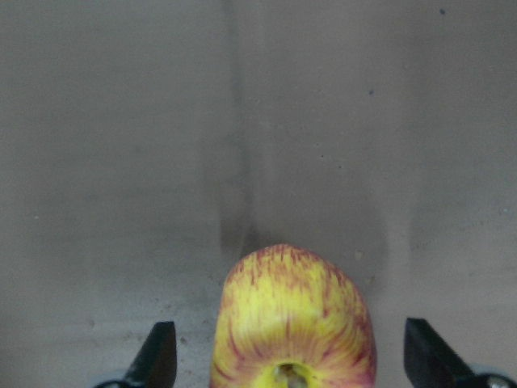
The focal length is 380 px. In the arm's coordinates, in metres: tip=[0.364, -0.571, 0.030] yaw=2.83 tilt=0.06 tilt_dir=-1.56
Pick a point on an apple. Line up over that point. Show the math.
Apple: pixel (293, 329)
Spot straight below the gripper: (288, 330)
Gap right in the picture ~ 0.000 m
Gap up in the picture ~ 0.017 m
Picture right, in the arm's axes = (cos(yaw), sin(yaw)) = (cos(2.83), sin(2.83)) = (-0.952, 0.307)
Picture up, in the arm's axes = (-sin(yaw), cos(yaw)) = (-0.307, -0.952)
Move = gap right * picture right + gap up * picture up = 0.000 * (-0.952, 0.307) + 0.017 * (-0.307, -0.952) = (-0.005, -0.016) m
Target = tip + move = (0.364, -0.571) + (-0.005, -0.016) = (0.359, -0.587) m
Length of the move = sqrt((-0.005)**2 + (-0.016)**2) = 0.017 m
Lined up to begin with (within 0.02 m)? 0.017 < 0.02, so yes
